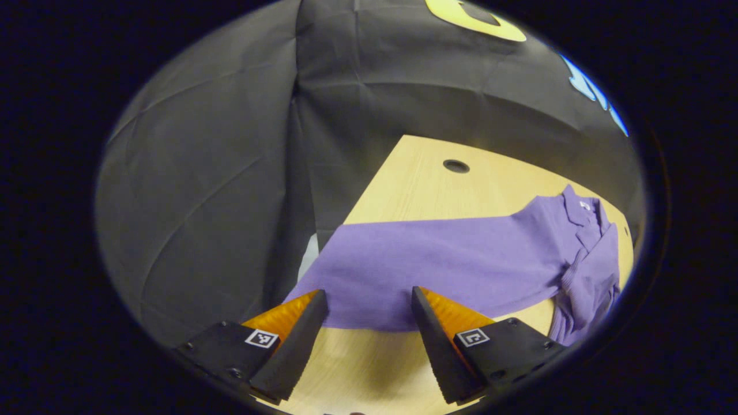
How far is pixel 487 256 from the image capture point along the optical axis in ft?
0.60

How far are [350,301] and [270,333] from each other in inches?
3.76

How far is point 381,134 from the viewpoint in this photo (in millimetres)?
587

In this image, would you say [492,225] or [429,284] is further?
[492,225]

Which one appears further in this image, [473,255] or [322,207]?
[322,207]

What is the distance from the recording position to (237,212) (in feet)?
1.53

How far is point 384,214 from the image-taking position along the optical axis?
0.26m

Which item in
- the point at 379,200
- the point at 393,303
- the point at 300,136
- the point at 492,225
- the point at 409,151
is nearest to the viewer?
the point at 393,303

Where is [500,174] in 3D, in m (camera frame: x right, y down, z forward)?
(0.314, -0.104, 0.350)

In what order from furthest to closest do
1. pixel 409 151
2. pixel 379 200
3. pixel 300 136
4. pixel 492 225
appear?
1. pixel 300 136
2. pixel 409 151
3. pixel 379 200
4. pixel 492 225

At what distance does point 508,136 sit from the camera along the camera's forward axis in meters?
0.39

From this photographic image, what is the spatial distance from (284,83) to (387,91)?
393 millimetres

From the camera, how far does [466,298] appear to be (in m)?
0.15

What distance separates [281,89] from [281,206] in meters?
0.51

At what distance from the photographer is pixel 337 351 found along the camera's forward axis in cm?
11.6

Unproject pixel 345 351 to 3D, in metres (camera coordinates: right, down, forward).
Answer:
(-0.020, 0.138, 0.116)

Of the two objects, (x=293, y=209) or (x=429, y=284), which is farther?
(x=293, y=209)

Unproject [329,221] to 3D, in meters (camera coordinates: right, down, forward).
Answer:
(-0.186, 0.048, 0.864)

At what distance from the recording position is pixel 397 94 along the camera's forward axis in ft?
1.53

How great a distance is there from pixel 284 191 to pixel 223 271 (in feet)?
1.29

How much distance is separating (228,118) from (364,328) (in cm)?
63.5

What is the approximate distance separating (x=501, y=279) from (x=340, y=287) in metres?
0.18

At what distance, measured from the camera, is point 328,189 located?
0.80 meters
